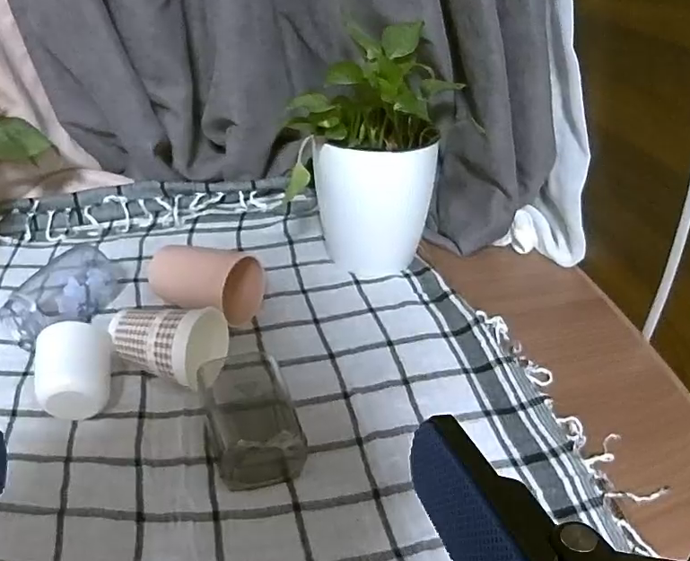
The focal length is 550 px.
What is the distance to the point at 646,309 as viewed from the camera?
1.801ft

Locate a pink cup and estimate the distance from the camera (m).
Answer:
(205,279), 0.504 m

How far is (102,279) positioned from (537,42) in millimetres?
535

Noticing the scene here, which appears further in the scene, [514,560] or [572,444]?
[572,444]

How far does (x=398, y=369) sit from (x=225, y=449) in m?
0.194

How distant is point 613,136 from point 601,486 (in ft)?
1.230

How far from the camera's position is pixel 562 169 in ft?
2.094

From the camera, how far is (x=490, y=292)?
0.617m

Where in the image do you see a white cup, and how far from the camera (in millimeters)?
(71, 369), 394 millimeters

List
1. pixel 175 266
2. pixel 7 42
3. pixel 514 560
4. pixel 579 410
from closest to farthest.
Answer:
pixel 514 560 < pixel 579 410 < pixel 175 266 < pixel 7 42

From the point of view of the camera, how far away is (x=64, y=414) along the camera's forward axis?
40.4 cm

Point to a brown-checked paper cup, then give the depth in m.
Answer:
(168,342), 0.430 m

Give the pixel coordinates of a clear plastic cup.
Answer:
(60, 293)

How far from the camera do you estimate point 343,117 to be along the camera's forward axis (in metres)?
0.543

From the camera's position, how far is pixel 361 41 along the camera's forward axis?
552 mm

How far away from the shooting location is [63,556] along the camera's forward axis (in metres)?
0.308

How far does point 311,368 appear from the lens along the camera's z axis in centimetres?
49.3

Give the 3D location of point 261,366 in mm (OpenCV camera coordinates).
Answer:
(-64, 67, 424)

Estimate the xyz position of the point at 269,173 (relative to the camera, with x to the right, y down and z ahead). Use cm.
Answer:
(-9.9, -14.4, 73.3)

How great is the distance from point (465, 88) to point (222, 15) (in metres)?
0.287

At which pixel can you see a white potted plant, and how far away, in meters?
[373, 210], 0.571 meters

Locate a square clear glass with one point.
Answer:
[255, 430]

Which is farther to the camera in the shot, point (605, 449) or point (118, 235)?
point (118, 235)
